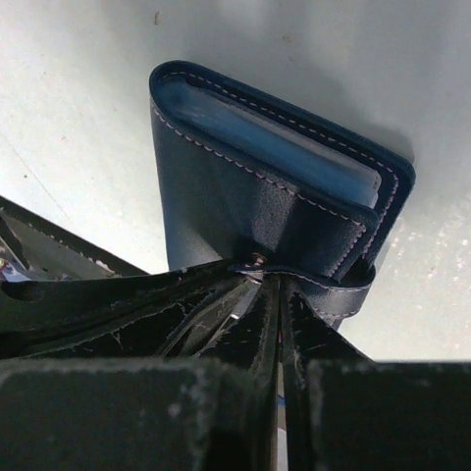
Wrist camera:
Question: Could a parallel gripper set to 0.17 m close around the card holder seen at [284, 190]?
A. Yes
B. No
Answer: A.

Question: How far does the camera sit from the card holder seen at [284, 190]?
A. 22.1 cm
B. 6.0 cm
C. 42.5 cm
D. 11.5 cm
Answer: D.

